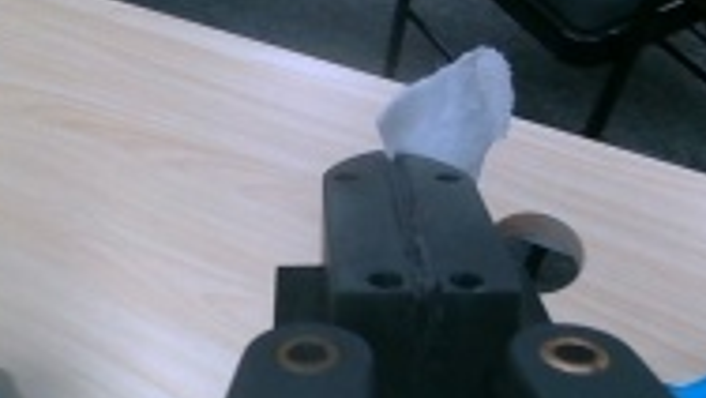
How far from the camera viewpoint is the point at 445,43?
1466mm

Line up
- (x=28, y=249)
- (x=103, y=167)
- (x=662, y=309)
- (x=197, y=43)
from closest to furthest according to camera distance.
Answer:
(x=662, y=309)
(x=28, y=249)
(x=103, y=167)
(x=197, y=43)

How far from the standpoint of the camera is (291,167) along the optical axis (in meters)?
0.46

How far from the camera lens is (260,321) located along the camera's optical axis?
399 millimetres

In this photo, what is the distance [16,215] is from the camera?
454mm

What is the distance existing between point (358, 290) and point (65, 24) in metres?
0.54

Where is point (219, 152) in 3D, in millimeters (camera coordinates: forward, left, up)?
(473, 78, 28)

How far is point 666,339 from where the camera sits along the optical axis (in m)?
0.38

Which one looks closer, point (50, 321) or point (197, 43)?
point (50, 321)

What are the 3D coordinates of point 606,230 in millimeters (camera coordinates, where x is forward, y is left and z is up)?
(420, -128, -16)

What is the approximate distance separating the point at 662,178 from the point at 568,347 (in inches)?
15.44

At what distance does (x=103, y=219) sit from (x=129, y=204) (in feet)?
0.05

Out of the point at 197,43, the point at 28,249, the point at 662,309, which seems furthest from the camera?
the point at 197,43

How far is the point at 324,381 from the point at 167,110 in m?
0.45

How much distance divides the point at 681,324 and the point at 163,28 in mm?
373

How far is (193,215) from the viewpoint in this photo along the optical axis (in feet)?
1.46

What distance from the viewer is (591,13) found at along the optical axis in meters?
0.89

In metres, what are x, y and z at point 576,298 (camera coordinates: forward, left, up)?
(0.395, -0.106, -0.047)

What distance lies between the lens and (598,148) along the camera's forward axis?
1.495 ft

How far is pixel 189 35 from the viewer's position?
54.6 centimetres

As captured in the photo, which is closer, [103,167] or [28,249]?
[28,249]

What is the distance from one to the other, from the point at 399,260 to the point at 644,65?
4.727 feet

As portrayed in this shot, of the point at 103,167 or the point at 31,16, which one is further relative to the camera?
the point at 31,16
